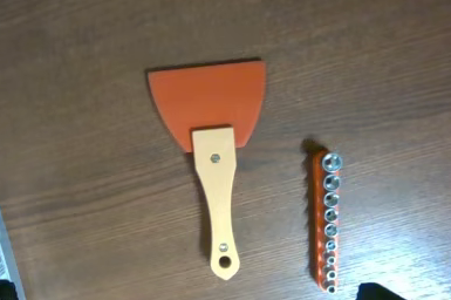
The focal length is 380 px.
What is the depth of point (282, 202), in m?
0.333
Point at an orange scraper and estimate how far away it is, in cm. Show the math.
Pixel: (207, 96)
Edge pixels: (206, 66), (228, 278)
Apparent span = √((228 - 206)² + (278 - 66)²) = 213 px
Actual span ≈ 18.1 cm
Distance = focal length · actual span / apparent span = 380 · 18.1 / 213 = 32.3 cm
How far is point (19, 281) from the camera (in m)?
0.347
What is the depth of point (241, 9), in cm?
32.1
